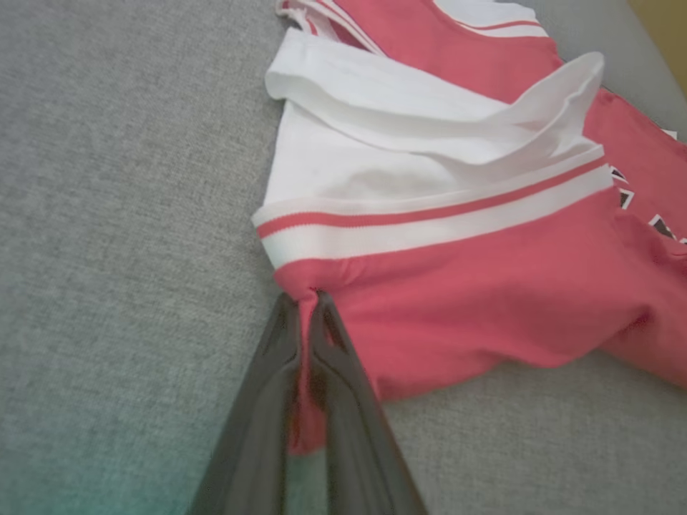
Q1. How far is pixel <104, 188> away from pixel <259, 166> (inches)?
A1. About 1.8 inches.

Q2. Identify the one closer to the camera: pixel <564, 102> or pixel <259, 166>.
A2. Pixel <259, 166>.

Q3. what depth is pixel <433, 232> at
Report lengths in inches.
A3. About 4.8 inches.

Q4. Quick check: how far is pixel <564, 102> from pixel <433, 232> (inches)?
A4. About 2.9 inches.

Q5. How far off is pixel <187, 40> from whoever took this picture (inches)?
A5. About 5.0 inches.

